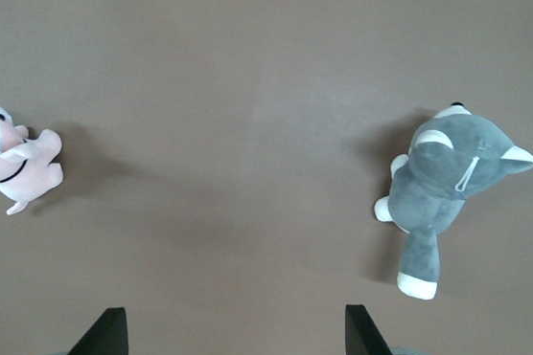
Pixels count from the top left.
how to center the jaws on the husky plush at (460,154)? left or right, up or down, how much
(1) right by 252 millimeters, down by 55 millimeters
(2) right by 252 millimeters, up by 55 millimeters
(3) left by 252 millimeters, down by 55 millimeters
(4) left by 252 millimeters, up by 55 millimeters
2
how to center the jaws on the ear at (518,161)? left or right, up or down, how much
(1) right by 318 millimeters, up by 47 millimeters
(2) left by 318 millimeters, up by 47 millimeters
(3) left by 318 millimeters, down by 47 millimeters
(4) right by 318 millimeters, down by 47 millimeters
1
After going 100 millimeters forward, am I still short of the husky plush at (460,154)?
(1) Yes
(2) No
1
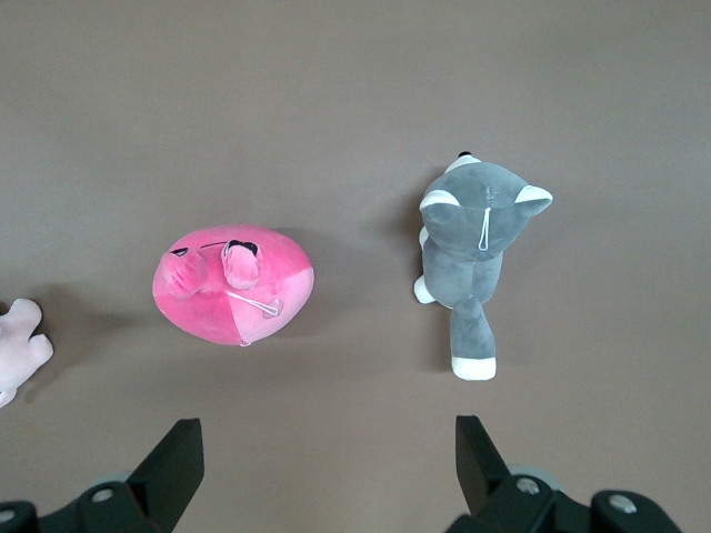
how to center the jaws on the ear at (531,200)? left or right, up or down, how much
(1) right by 195 millimeters, down by 97 millimeters
(2) right by 195 millimeters, up by 97 millimeters
(3) left by 195 millimeters, down by 97 millimeters
(4) left by 195 millimeters, up by 97 millimeters
2
how to center the jaws on the pink toy at (230,283)? left or right, up or down, how much
(1) left by 114 millimeters, up by 13 millimeters
(2) right by 114 millimeters, up by 13 millimeters
1
After going 200 millimeters forward, am I still short of the pink toy at (230,283)?
(1) No
(2) Yes
2
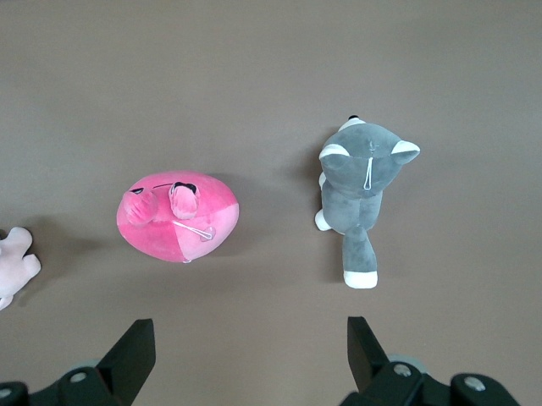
how to center the jaws on the ear at (405,151)? left or right, up or down, how much
(1) right by 196 millimeters, down by 98 millimeters
(2) left by 196 millimeters, up by 98 millimeters
(3) left by 196 millimeters, down by 98 millimeters
(4) right by 196 millimeters, up by 98 millimeters
4
how to center the jaws on the pink toy at (178,215)? left or right, up or down, how much
(1) left by 112 millimeters, up by 14 millimeters
(2) right by 112 millimeters, up by 14 millimeters
1
After going 140 millimeters forward, am I still short of the pink toy at (178,215)?
(1) Yes
(2) No
1
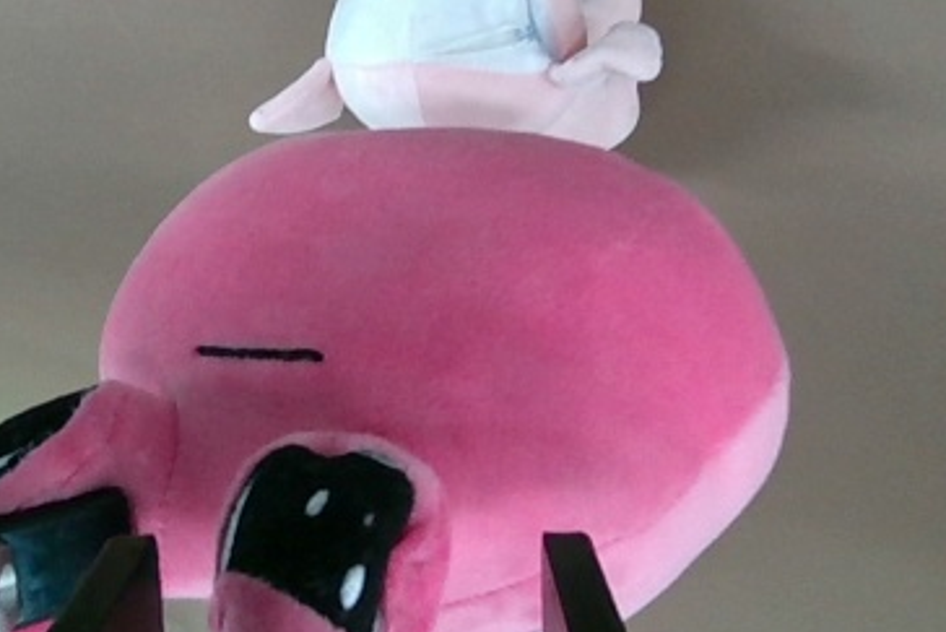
how to center the jaws on the pink toy at (398,355)? left or right, up or down, how much
(1) right by 8 millimeters, down by 28 millimeters
(2) right by 8 millimeters, up by 28 millimeters
2
After going 80 millimeters forward, am I still short of the pink toy at (398,355)?
(1) No
(2) Yes
1
